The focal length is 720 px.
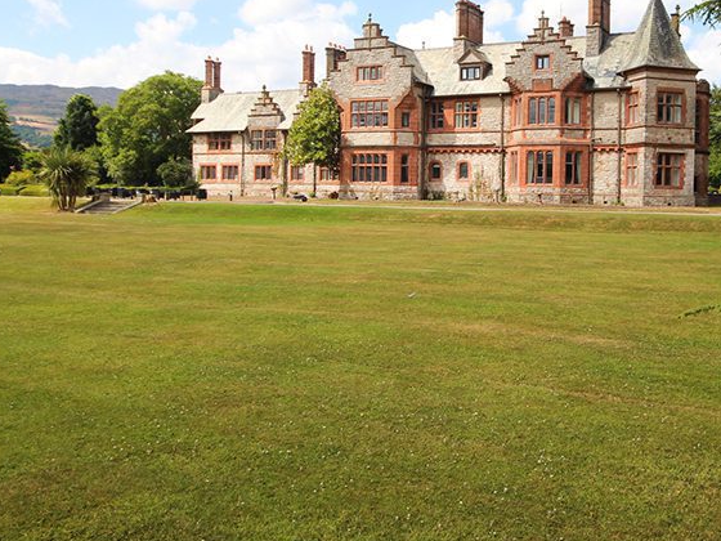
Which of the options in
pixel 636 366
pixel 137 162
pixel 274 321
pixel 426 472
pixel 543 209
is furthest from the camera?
pixel 137 162

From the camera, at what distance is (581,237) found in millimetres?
29238

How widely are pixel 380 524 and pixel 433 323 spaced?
7.02 m

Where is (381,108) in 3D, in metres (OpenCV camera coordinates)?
(1.77, -12.28, 53.59)

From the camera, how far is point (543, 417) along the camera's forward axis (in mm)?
8230

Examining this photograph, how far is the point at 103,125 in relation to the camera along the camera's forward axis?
77824 millimetres

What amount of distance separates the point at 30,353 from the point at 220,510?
6.28m

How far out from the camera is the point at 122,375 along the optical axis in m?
10.3

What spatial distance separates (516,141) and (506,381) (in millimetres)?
40608

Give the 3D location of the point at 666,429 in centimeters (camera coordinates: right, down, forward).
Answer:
(337, 173, 775)

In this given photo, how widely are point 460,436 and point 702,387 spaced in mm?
3592

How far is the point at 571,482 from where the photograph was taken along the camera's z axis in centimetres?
668

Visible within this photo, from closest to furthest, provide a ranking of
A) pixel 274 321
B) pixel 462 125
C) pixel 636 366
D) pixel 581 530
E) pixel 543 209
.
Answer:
pixel 581 530 < pixel 636 366 < pixel 274 321 < pixel 543 209 < pixel 462 125

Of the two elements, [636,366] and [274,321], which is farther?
[274,321]

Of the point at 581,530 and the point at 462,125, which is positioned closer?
the point at 581,530

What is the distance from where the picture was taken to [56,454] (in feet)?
25.5

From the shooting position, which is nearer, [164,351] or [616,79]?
[164,351]

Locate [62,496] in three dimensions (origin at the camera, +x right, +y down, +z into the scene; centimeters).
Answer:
(-248, 188, 686)

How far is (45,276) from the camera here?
19216mm

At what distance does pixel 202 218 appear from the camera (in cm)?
4222

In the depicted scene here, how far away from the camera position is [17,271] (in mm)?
20164

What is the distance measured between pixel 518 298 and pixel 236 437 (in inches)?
343

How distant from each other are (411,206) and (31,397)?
3390cm
